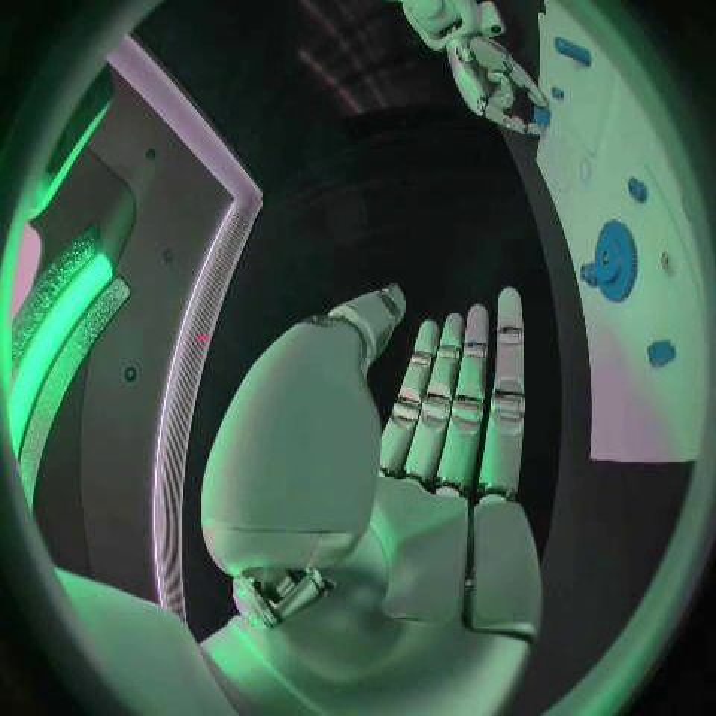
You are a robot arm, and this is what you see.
1. Would the surface at (396,193) be more than 100 centimetres from the camera in this shot? True or false?
false
2. Tell me which of the surface at (202,358) and the surface at (234,179) sits nearer to the lens.
the surface at (202,358)
3. Length of the straight line joining the surface at (396,193) and the surface at (190,261) (centimetres)?
roughly 137 centimetres
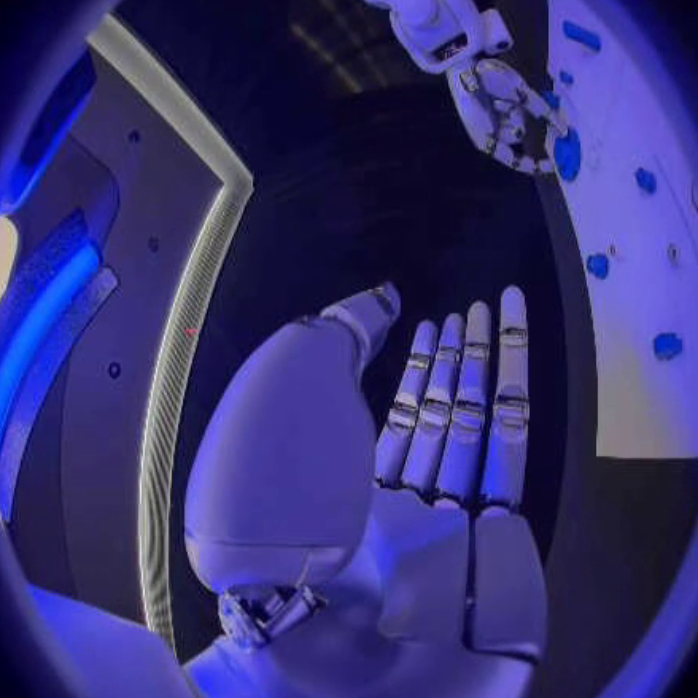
4. Would the surface at (178,283) be more than 200 centimetres from the camera in this shot? True or false?
false
5. Tell me which of the surface at (355,170) and the surface at (445,142) sits nearer to the lens.
the surface at (445,142)
6. Length of the straight line joining the surface at (395,131) and the surface at (371,215) (centimetres)?
roughly 54 centimetres
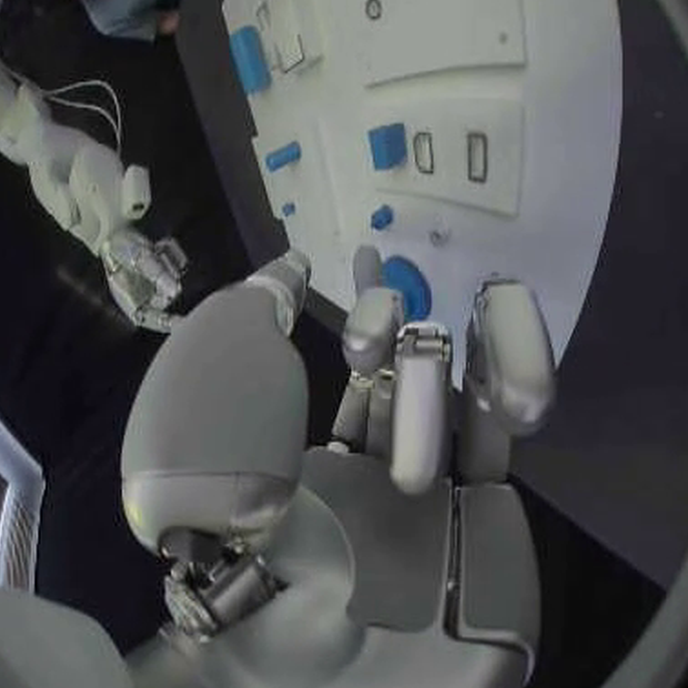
7. Would the surface at (514,253) be more than 19 centimetres from the camera in this shot? True or false?
false
8. Tell me which of the surface at (445,275) and the surface at (272,102) sits nearer to the lens.
the surface at (445,275)
9. Length of the straight line joining the surface at (348,299) and the surface at (457,281) (centimetres)?
roughly 17 centimetres
